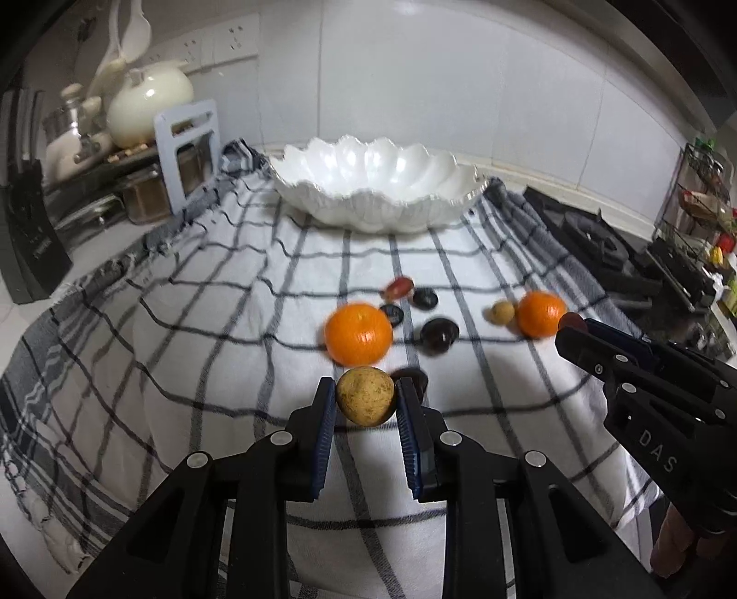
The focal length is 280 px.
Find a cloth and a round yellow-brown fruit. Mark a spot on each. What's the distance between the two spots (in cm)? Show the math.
Cloth: pixel (201, 350), depth ≈ 19.2 cm
Round yellow-brown fruit: pixel (364, 387), depth ≈ 10.9 cm
Offset across the image ≈ 12.7 cm
Depth offset = 19.2 − 10.9 = 8.3 cm
Distance = √(offset across the image² + depth offset²) = √(12.7² + 8.3²) = 15.2 cm
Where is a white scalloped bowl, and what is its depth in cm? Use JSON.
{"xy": [354, 194], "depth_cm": 23.8}
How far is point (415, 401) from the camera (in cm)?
9.7
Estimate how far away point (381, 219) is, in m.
0.267
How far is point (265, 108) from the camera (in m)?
0.386
